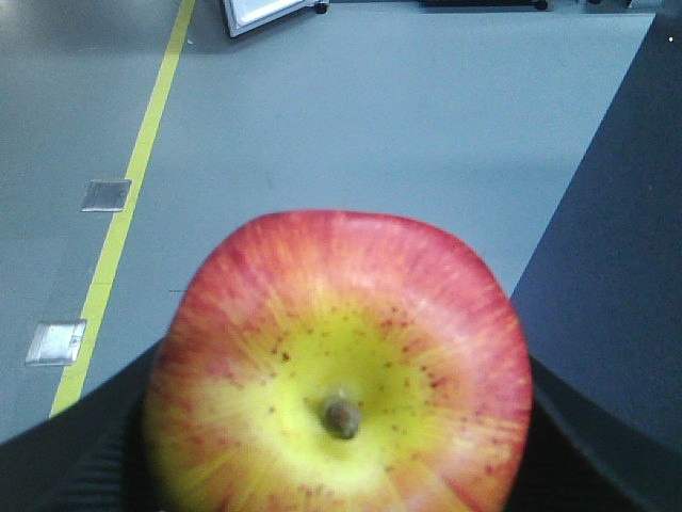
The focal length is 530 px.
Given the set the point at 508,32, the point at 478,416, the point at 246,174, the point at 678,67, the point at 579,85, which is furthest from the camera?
the point at 508,32

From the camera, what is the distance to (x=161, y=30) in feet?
6.446

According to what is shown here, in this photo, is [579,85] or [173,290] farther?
[579,85]

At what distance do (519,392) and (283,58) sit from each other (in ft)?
6.218

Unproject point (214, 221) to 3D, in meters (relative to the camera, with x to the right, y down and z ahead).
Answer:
(-0.345, -0.051, 1.453)

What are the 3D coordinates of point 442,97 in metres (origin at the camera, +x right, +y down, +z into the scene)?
(0.334, -0.462, 1.710)

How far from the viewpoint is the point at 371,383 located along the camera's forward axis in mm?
90

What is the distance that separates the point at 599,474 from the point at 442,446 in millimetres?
23

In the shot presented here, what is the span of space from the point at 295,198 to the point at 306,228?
4.592ft

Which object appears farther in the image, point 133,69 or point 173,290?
point 133,69

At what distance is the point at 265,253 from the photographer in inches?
3.73

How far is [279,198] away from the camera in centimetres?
149.0

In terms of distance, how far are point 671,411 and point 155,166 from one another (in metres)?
1.416

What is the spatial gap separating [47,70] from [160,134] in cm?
56.8

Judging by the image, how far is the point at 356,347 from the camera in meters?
0.090

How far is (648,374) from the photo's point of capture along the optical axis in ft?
1.980

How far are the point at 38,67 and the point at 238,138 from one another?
2.718 feet

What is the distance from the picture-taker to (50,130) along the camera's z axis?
1.677 meters

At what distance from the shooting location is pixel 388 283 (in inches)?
3.64

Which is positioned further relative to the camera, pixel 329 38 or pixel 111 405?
pixel 329 38

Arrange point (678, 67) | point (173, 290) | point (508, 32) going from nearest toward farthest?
point (678, 67), point (173, 290), point (508, 32)

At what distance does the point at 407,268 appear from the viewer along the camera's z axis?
0.309 ft

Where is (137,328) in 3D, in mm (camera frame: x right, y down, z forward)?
(-486, 213, 1276)
